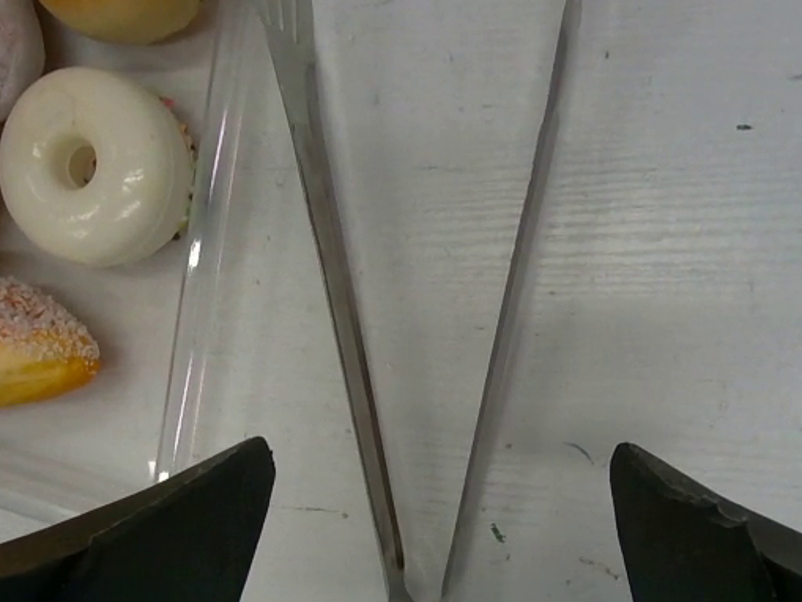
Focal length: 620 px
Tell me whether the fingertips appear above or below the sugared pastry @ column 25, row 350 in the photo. below
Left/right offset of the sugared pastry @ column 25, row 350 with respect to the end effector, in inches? 6.0 in to the left
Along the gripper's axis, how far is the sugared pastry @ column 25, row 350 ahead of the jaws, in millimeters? 65 mm
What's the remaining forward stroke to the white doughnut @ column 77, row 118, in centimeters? 12.2 cm
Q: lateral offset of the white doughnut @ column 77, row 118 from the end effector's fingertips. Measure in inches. 5.0 in to the left
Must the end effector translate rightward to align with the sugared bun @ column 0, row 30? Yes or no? no
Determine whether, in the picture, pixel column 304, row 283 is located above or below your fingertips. above
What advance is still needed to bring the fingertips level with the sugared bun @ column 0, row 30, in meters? 0.146 m
